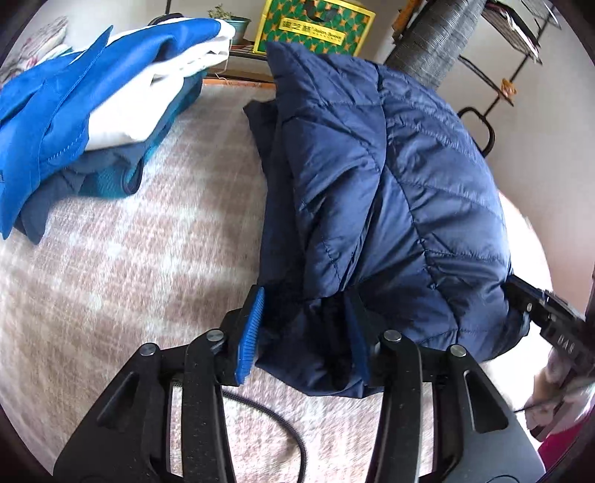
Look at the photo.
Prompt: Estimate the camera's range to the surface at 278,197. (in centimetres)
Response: It's 13.6 cm away.

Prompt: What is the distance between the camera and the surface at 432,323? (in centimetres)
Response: 10.6 cm from the camera.

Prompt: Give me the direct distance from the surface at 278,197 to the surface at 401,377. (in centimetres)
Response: Around 11.4 cm.

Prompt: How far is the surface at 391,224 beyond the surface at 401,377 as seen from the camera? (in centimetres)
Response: Around 7.2 cm, I think.

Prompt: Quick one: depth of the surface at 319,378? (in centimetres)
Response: Maybe 9.6 cm.

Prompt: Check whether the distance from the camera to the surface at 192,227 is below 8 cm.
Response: No

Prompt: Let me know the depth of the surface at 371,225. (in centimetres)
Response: About 12.3 cm.

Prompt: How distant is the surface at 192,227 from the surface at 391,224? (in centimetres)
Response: The distance is about 12.4 cm.

